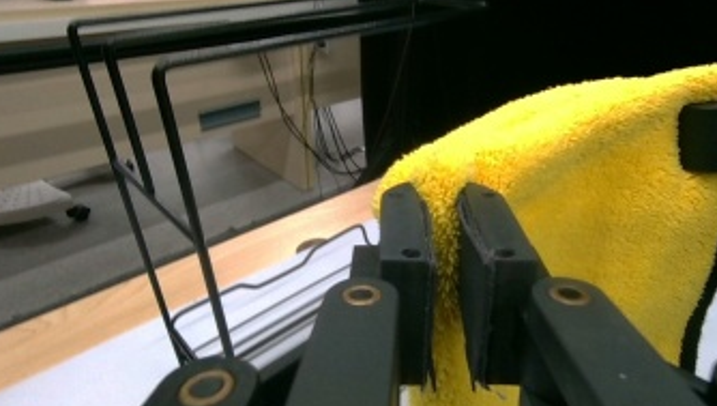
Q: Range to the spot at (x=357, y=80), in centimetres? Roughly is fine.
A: Roughly 178 centimetres.
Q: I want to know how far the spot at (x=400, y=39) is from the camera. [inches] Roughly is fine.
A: Roughly 56 inches.
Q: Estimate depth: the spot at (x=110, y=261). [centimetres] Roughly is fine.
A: Roughly 149 centimetres.
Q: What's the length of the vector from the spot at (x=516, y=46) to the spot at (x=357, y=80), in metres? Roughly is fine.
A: Roughly 0.66 metres.
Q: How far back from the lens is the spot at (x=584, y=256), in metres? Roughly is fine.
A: Roughly 0.15 metres.
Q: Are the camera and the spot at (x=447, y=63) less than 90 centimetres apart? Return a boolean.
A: False
